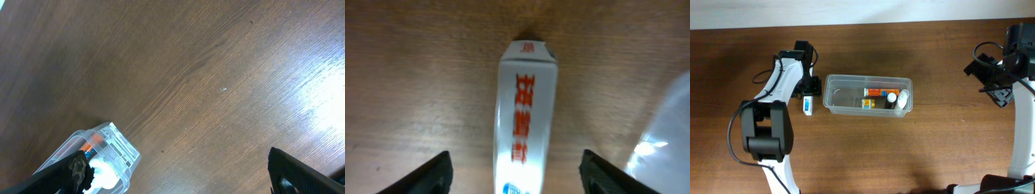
Prompt: Please say if the container at [110, 145] is on the left or right of the tool.
Response: left

Prompt: Teleop check — nudging the hand 9 cm forward, would it still be short of the container at [110, 145]? Write 1 for yes and 0 for no.
Response: 1

